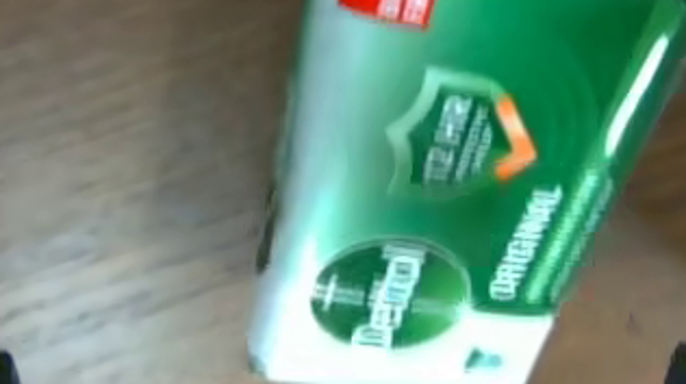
- Depth estimate for the carton at (472, 159), please.
a) 0.10 meters
b) 0.01 meters
c) 0.03 meters
d) 0.05 meters
- a)
- the depth at point (411, 380)?
a) 0.13 meters
b) 0.32 meters
c) 0.49 meters
d) 0.21 meters
- a)
- Camera distance of point (64, 317)?
a) 0.16 meters
b) 0.25 meters
- a)
